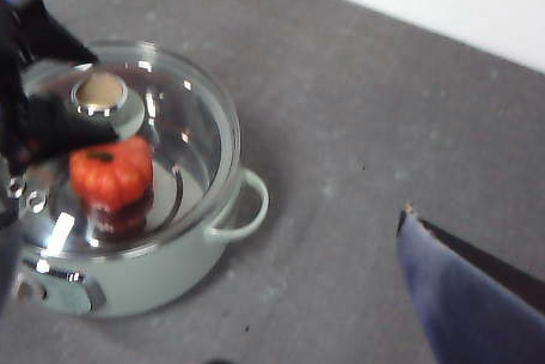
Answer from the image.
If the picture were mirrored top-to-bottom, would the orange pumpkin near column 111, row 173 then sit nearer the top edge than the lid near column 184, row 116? yes
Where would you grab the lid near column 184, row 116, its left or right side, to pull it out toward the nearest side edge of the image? left
